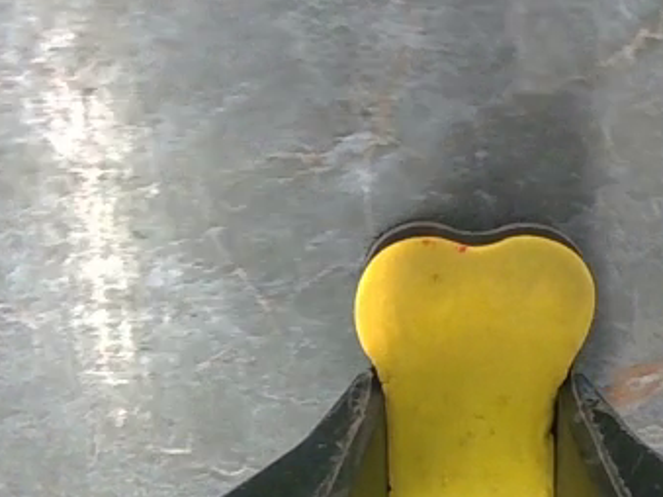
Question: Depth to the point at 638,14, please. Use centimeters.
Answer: I'd estimate 13.3 centimeters.

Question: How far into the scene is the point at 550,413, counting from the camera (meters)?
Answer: Roughly 0.129 meters.

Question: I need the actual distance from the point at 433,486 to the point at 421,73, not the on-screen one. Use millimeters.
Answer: I'd say 67 millimeters.

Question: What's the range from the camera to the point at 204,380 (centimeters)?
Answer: The depth is 15.7 centimeters.

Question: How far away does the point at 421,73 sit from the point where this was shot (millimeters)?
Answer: 139 millimeters from the camera.

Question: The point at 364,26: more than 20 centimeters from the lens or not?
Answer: no

